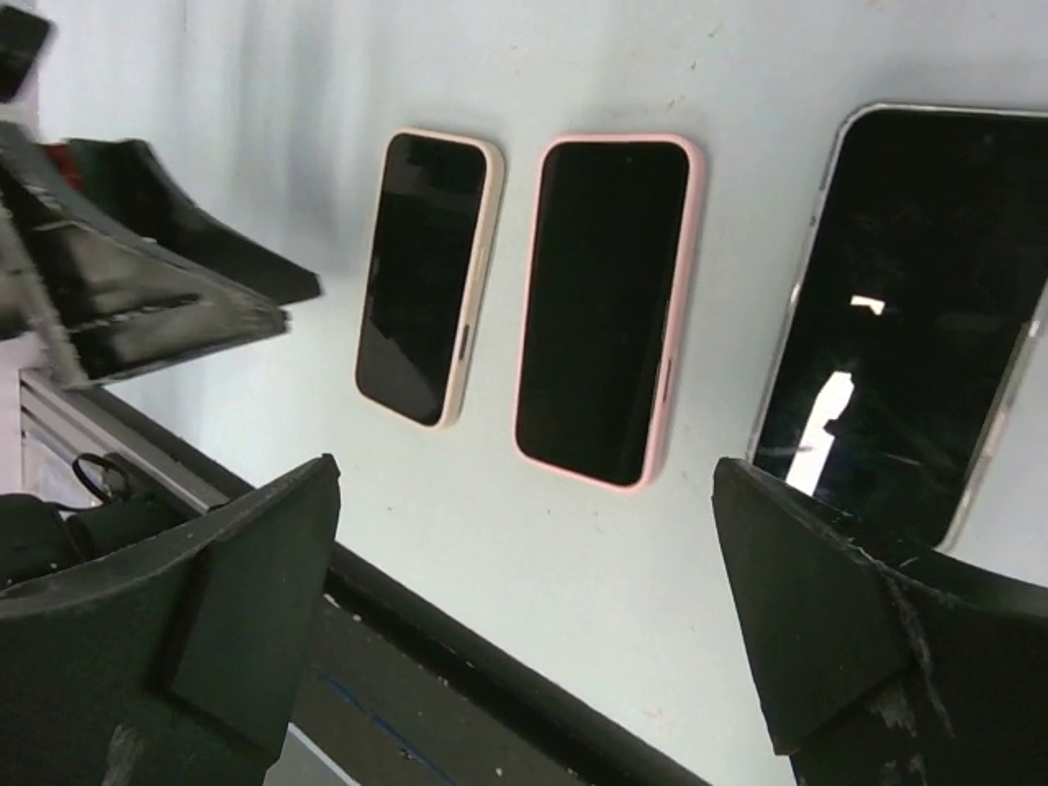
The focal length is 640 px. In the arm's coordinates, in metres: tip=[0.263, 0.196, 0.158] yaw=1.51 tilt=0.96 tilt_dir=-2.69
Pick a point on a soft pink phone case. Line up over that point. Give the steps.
Soft pink phone case: pixel (696, 164)
Spot straight below the gripper: (722, 413)
Error right in the image ≈ -0.008 m
Error up in the image ≈ 0.098 m
Image right, in the arm's axes = (cos(yaw), sin(yaw)) = (cos(1.51), sin(1.51)) = (0.061, 0.998)
Image up, in the arm's axes = (-sin(yaw), cos(yaw)) = (-0.998, 0.061)
Move = error right × image right + error up × image up = -0.008 × (0.061, 0.998) + 0.098 × (-0.998, 0.061) = (-0.098, -0.002) m
New position = tip + move = (0.263, 0.196) + (-0.098, -0.002) = (0.165, 0.194) m
Length of the move = √((-0.098)² + (-0.002)²) = 0.098 m
Already lined up (within 0.02 m)? 0.098 ≥ 0.02, so no
